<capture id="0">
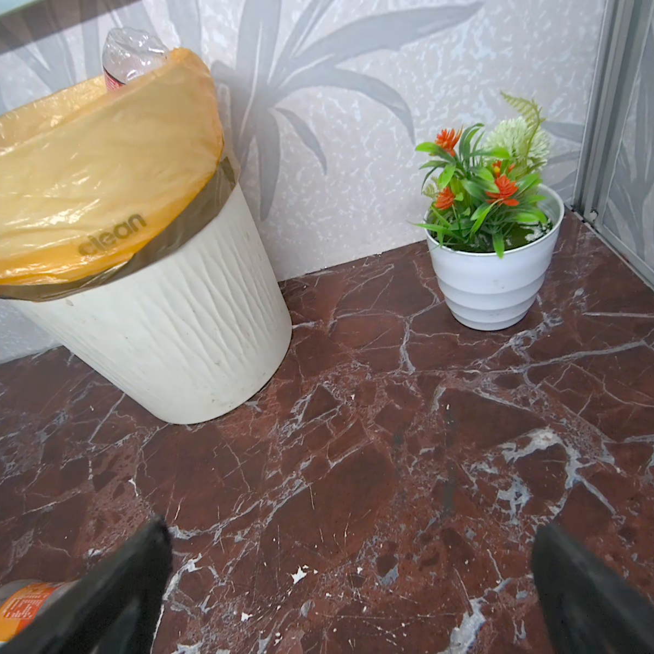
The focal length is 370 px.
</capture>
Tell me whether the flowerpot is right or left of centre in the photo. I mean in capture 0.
Right
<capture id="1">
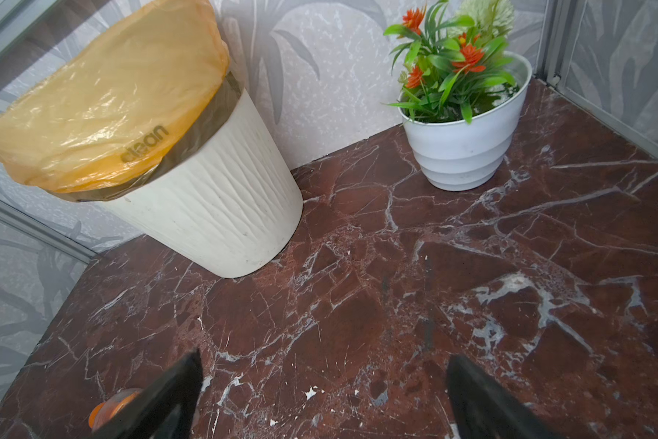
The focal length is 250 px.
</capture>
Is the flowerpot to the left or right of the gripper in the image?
Right
